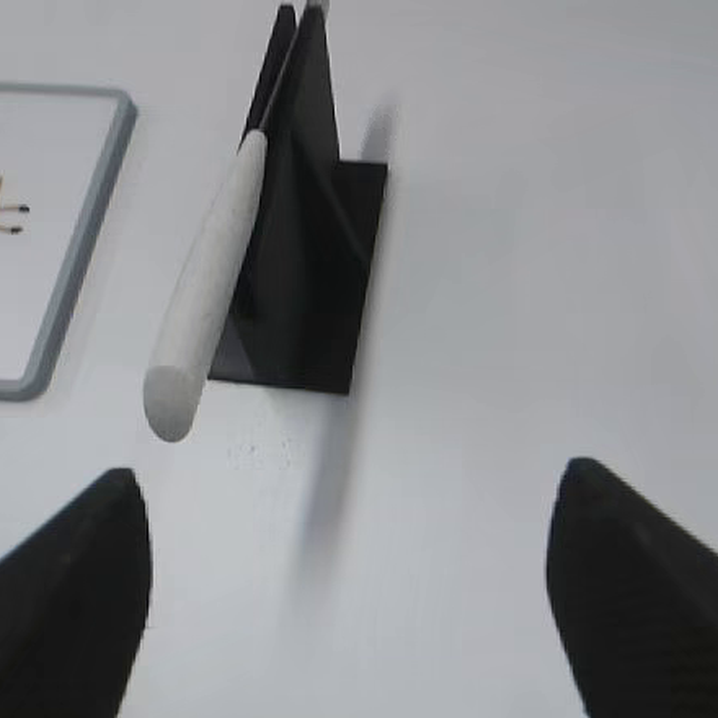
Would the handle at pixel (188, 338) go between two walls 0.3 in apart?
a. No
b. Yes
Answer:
a
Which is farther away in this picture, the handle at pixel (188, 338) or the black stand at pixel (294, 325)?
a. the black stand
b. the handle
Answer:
a
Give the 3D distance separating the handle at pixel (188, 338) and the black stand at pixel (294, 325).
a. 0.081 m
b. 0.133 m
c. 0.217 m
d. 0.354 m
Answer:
b
